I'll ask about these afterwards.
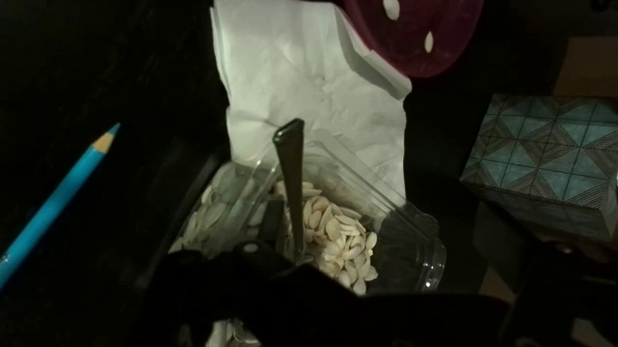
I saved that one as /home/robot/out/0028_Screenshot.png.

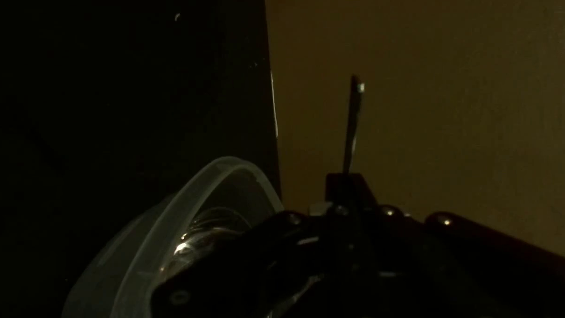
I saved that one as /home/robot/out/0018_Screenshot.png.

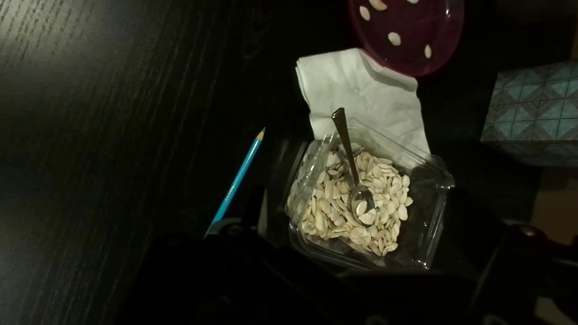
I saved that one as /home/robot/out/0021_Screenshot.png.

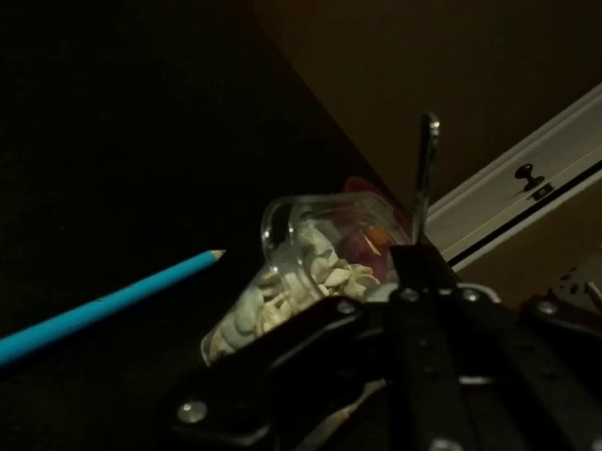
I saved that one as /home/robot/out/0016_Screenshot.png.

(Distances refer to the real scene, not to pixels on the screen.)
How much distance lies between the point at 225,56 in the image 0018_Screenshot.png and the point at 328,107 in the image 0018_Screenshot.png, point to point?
Around 16.1 cm.
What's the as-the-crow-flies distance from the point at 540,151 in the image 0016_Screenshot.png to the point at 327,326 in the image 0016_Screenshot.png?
It comes to 160.7 cm.
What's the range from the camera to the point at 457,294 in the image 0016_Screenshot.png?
Close to 12.7 cm.
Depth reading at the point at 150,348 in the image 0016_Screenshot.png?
It's 16.5 cm away.
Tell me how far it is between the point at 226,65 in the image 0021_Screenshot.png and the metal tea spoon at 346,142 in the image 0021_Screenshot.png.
Estimated: 13.9 cm.
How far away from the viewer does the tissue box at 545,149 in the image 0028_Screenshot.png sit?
It's 35.1 cm away.
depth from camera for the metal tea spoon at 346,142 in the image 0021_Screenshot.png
Maybe 31.3 cm.
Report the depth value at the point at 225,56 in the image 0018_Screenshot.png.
Around 39.9 cm.
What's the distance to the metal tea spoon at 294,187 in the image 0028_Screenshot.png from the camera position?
It's roughly 15.3 cm from the lens.
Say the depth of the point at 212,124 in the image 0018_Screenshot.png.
Depth: 35.4 cm.
